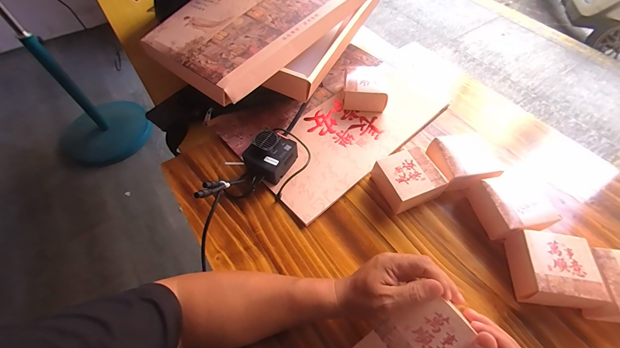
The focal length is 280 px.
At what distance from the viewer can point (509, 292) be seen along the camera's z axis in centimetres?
40.9

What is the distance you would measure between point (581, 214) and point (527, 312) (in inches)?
8.25

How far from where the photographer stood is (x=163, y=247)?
4.251 feet

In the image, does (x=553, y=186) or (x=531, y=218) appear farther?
(x=553, y=186)

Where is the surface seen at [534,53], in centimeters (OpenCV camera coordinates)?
(165.9, -89.2, 207.8)

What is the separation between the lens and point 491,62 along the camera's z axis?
6.561 ft

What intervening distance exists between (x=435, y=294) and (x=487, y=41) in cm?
249.6

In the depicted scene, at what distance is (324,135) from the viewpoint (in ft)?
1.90

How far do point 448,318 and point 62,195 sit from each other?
1.84m

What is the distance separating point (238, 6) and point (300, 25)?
14.6cm

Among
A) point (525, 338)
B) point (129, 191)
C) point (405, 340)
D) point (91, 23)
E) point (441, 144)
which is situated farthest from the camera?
point (91, 23)

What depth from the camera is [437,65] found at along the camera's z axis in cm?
70.6

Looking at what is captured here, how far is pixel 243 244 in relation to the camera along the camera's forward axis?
17.88 inches

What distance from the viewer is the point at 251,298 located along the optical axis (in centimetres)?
34.6

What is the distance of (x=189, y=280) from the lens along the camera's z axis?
363 mm

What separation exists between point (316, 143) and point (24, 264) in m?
1.54

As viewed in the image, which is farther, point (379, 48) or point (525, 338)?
point (379, 48)

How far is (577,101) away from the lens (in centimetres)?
179.3

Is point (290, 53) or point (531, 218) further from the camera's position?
point (290, 53)

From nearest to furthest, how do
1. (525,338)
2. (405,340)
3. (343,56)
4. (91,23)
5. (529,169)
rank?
(405,340) → (525,338) → (529,169) → (343,56) → (91,23)

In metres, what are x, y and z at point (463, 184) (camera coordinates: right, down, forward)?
(0.258, 0.017, 0.473)

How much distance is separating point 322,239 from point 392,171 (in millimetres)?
160

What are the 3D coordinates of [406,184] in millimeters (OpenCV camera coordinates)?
(155, 17, 452)
